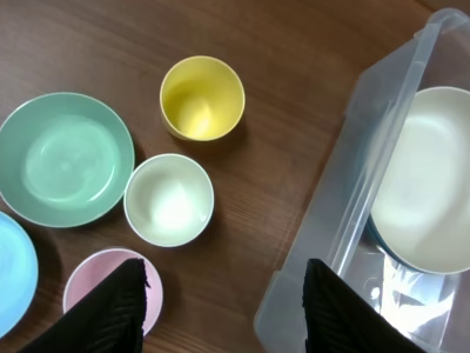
[request] How far does the green bowl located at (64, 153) sit to either side of the jaws? In m, please.
[reply] 0.163 meters left
[request] Fingertips: closer than 0.2 meters to the yellow cup?
[reply] Nope
[request] How far does the green bowl lie from the point of view of this shot? In m, please.
[reply] 0.380 meters
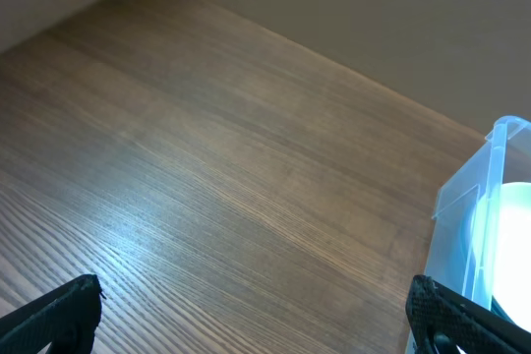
[request] How far does the container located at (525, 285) sit to either side of the jaws? In m, please.
[reply] 0.323 meters right
[request] How far does the container lie from the point of view of this shot? In m, please.
[reply] 0.379 meters
